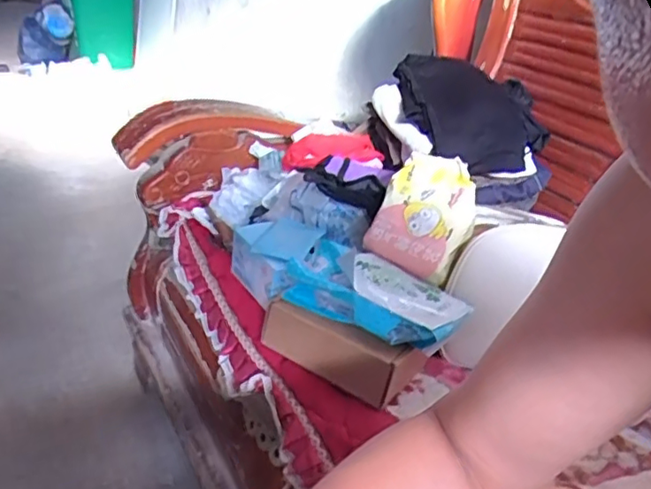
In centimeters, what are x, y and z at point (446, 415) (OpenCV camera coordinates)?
(7.6, 10.7, 37.7)

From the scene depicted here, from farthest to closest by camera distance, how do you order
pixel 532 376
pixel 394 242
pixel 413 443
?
pixel 394 242 > pixel 413 443 > pixel 532 376

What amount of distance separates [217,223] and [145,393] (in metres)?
0.44

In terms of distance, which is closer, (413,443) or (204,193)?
(413,443)

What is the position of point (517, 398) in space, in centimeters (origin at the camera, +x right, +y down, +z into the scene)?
(10.2, 8.2, 31.9)

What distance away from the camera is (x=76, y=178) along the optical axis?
7.752 feet

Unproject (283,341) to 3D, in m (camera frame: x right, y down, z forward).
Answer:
(-0.051, 0.119, 0.737)

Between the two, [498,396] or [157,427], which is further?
[157,427]

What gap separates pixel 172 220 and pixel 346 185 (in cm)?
33.8

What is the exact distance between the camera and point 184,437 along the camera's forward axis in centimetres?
90.6

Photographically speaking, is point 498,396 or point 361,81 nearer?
point 498,396

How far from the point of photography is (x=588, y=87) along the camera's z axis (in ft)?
3.33

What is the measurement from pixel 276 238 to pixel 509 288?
13.31 inches

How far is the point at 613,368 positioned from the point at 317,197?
64.3 centimetres

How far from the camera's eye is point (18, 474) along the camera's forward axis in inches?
41.18

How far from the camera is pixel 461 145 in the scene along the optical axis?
0.93 meters

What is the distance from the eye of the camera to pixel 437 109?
3.225 ft

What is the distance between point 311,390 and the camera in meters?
0.70

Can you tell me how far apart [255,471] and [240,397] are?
0.294 ft

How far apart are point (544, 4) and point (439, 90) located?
26.7cm

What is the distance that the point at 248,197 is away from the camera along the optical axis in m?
1.07

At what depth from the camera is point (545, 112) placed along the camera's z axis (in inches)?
41.12

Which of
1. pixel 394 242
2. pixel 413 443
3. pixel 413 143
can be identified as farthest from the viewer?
pixel 413 143
